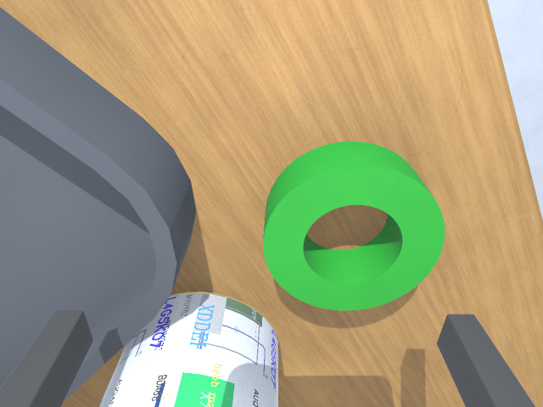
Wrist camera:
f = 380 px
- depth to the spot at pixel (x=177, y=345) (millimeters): 132
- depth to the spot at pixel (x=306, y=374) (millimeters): 187
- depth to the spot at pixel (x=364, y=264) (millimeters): 137
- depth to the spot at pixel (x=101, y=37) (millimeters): 110
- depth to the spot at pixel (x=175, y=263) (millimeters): 114
